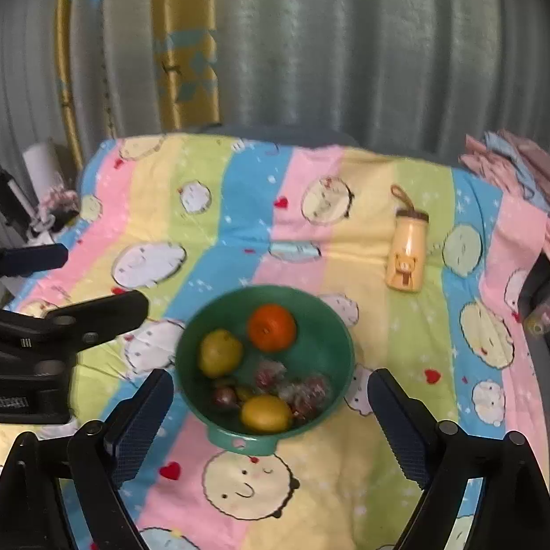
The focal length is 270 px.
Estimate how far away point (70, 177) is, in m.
0.956
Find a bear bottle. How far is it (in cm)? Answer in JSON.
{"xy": [406, 255], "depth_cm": 42.1}
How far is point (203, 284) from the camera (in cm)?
48.2
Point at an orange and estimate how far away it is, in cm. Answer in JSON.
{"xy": [272, 327], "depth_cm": 35.3}
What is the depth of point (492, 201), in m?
0.393
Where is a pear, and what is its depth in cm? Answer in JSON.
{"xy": [221, 353], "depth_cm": 33.4}
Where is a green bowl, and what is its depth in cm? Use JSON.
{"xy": [345, 348], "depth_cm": 30.7}
